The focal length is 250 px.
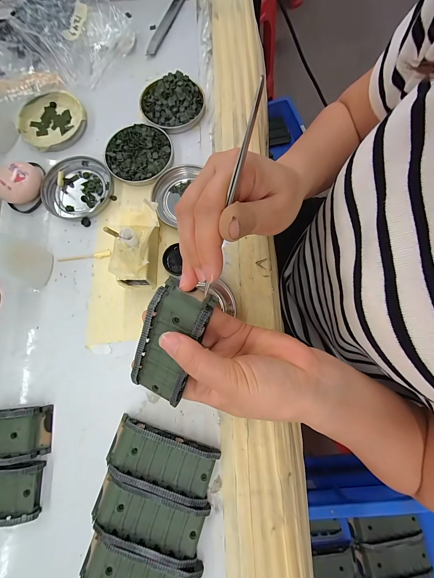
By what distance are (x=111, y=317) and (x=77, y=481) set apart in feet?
0.504

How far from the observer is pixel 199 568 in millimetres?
205

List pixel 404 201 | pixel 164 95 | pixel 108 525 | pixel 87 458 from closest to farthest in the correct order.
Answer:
pixel 404 201, pixel 108 525, pixel 87 458, pixel 164 95

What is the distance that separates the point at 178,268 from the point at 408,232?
0.671ft

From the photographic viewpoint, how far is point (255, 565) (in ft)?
0.670

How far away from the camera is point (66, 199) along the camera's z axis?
0.984 ft

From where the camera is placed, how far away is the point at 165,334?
6.74 inches

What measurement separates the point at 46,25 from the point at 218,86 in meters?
0.230

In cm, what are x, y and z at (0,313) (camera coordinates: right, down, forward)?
(-22.9, 2.6, 27.5)

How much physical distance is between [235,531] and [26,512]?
0.601 ft

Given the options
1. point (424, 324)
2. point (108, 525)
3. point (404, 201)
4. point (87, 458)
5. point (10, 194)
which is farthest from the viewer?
point (10, 194)

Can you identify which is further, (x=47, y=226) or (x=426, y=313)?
(x=47, y=226)

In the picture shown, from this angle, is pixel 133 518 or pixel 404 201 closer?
pixel 404 201

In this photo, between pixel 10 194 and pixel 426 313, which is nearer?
pixel 426 313

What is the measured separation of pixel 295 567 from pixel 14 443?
0.886 feet

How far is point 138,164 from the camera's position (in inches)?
11.76

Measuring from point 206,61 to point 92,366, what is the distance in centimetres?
40.8

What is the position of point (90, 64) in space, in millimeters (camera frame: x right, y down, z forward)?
(-162, -291, 332)

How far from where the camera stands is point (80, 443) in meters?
0.241

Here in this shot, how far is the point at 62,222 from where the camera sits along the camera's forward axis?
292mm

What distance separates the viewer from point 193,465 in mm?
219

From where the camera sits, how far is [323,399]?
6.58 inches

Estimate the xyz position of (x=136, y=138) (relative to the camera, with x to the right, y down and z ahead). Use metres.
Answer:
(-0.094, -0.180, 0.303)
